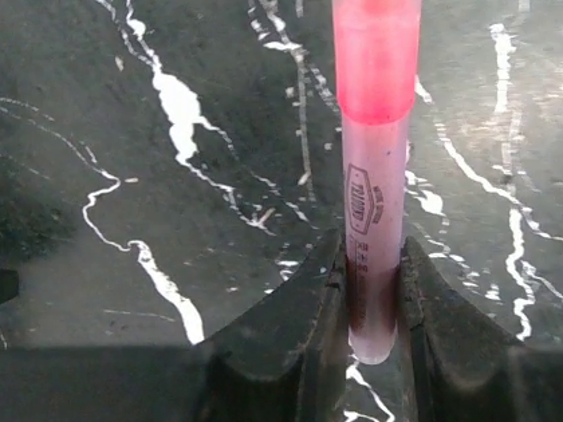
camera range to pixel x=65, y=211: 199 millimetres
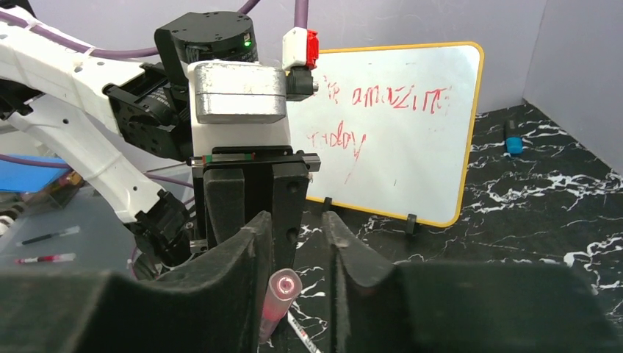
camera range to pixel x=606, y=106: 550 millimetres
